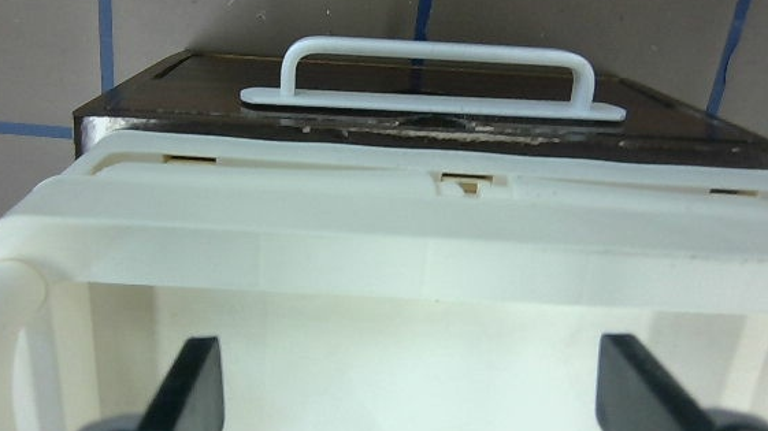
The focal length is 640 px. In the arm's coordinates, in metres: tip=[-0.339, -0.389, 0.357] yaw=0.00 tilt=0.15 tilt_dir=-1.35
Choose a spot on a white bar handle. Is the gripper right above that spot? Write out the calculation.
White bar handle: at (579, 106)
Spot straight below the gripper: (398, 252)
Offset right in the picture ≈ 0.106 m
Offset up in the picture ≈ 0.012 m
Picture right, in the arm's axes = (cos(yaw), sin(yaw)) = (cos(0.00), sin(0.00)) = (1.000, 0.000)
Picture up, in the arm's axes = (-sin(yaw), cos(yaw)) = (0.000, 1.000)
Move = offset right * picture right + offset up * picture up = 0.106 * (1.000, 0.000) + 0.012 * (0.000, 1.000) = (0.106, 0.012) m
Target = tip + move = (-0.339, -0.389) + (0.106, 0.012) = (-0.233, -0.377) m
Distance to move = sqrt(0.106^2 + 0.012^2) = 0.107 m
Lined up (within 0.02 m)? 0.107 >= 0.02, so no
